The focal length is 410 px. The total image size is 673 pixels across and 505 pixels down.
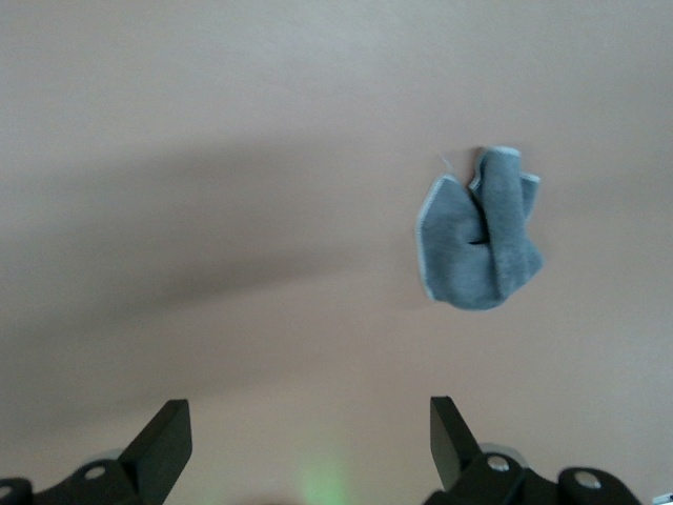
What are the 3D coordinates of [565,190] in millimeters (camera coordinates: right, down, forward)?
(247, -69, 442)

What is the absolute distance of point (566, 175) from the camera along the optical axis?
0.43 metres

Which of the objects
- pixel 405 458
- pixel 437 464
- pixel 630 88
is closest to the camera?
pixel 437 464

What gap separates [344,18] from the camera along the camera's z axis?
13.65 inches

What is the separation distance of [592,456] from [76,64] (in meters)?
0.82

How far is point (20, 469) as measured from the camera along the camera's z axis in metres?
0.47

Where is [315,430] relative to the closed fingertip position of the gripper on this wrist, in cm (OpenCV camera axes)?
(-1.9, 16.7, 35.7)

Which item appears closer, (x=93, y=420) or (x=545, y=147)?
(x=545, y=147)

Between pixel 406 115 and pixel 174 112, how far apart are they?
212 mm

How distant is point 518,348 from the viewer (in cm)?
51.6

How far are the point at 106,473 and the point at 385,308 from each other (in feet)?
1.25

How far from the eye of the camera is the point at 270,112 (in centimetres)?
36.8

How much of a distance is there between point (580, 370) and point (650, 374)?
4.48 inches

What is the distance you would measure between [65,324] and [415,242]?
377 millimetres

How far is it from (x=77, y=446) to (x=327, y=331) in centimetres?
32.7

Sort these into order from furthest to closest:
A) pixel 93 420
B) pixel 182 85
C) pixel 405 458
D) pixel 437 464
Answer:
pixel 405 458 → pixel 93 420 → pixel 182 85 → pixel 437 464

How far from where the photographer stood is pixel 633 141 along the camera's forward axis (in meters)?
0.43

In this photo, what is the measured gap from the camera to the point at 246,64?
0.35 meters

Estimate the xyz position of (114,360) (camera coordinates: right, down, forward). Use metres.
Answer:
(-0.246, 0.116, 0.441)

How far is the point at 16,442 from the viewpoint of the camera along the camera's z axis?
461 millimetres

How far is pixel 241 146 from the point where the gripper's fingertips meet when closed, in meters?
0.28

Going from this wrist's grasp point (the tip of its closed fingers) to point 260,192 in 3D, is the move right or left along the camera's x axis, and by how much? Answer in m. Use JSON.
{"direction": "left", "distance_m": 0.066}

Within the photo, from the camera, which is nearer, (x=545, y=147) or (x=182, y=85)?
(x=182, y=85)

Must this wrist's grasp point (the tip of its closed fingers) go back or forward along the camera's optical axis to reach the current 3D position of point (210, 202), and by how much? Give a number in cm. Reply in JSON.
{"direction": "forward", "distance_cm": 22.7}

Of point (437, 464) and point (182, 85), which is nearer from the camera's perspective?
point (437, 464)

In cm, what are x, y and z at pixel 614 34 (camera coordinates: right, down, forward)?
(26.2, -20.9, 38.3)

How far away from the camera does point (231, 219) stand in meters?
0.40
